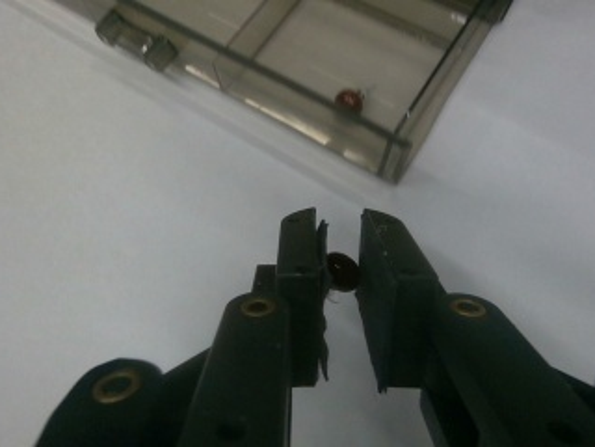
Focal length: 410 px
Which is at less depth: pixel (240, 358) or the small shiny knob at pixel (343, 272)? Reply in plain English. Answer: Pixel (240, 358).
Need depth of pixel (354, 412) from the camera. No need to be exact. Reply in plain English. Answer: Close to 12 cm.
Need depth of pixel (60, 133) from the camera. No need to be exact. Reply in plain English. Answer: It's about 16 cm away.
